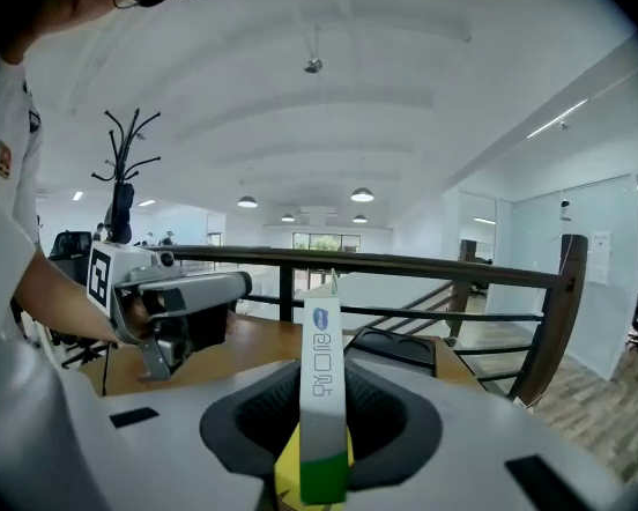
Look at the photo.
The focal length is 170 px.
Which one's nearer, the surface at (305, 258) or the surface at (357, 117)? The surface at (305, 258)
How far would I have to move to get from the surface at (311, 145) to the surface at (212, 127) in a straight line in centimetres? 246 cm
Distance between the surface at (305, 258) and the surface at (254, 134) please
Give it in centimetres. 453 cm
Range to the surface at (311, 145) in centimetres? 416 cm
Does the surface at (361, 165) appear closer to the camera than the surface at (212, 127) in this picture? No
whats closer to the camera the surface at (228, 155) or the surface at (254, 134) The surface at (254, 134)
